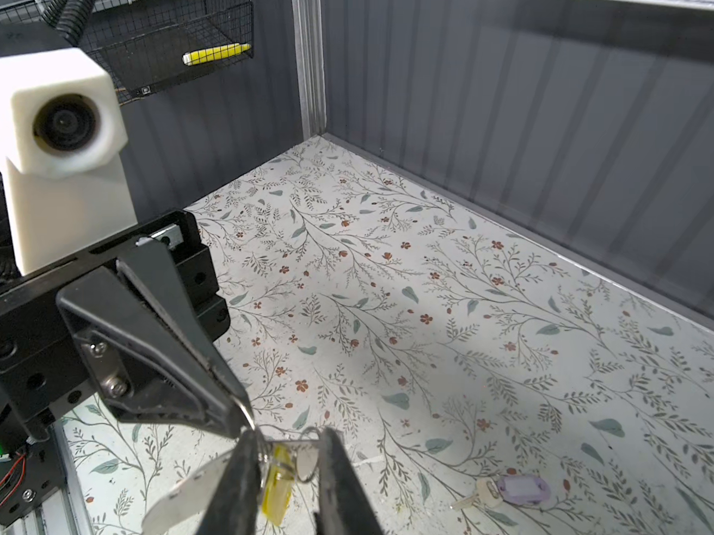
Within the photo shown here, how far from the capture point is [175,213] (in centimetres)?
17.6

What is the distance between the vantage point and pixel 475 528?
1.323 ft

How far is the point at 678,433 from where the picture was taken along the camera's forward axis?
1.561 feet

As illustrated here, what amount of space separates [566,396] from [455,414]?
0.436ft

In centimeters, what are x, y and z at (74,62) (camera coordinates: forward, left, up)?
(10.1, 9.1, 6.2)

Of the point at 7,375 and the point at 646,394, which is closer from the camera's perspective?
the point at 7,375

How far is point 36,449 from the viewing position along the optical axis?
0.41 metres

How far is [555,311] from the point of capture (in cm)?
57.7

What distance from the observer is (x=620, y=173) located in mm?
572

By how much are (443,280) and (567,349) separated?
173 mm

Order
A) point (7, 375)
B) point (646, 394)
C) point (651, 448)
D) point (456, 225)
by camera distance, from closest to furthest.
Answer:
point (7, 375), point (651, 448), point (646, 394), point (456, 225)

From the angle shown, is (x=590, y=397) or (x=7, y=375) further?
(x=590, y=397)

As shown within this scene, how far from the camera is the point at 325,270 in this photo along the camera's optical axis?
24.30 inches

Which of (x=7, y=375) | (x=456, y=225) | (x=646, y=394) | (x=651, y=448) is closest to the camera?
(x=7, y=375)

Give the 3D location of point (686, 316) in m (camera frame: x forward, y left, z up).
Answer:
(0.575, -0.424, -0.056)

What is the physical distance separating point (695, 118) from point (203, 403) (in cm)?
60.7

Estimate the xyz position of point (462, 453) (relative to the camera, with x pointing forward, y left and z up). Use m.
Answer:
(0.447, -0.111, -0.190)

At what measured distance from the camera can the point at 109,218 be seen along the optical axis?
15.1cm

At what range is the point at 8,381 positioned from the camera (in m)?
0.12

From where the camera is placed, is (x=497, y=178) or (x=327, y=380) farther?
(x=497, y=178)

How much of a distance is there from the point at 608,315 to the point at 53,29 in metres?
0.66

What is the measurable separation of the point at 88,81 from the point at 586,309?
0.63m

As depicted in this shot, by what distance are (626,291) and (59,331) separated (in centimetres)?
68.1
